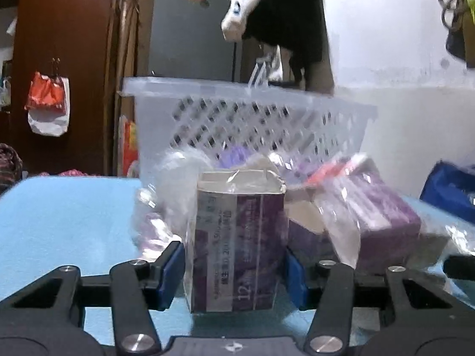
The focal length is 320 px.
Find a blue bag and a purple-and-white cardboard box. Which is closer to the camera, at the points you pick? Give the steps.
Blue bag: pixel (471, 194), depth ≈ 63.7 cm
Purple-and-white cardboard box: pixel (234, 257), depth ≈ 13.1 cm
Compare the depths: 13.1 < 63.7
Closer to the camera: purple-and-white cardboard box
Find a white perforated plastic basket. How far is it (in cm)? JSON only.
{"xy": [210, 117], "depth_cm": 28.8}
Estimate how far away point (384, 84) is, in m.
1.009
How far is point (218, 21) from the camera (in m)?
2.615
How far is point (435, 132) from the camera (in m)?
0.800
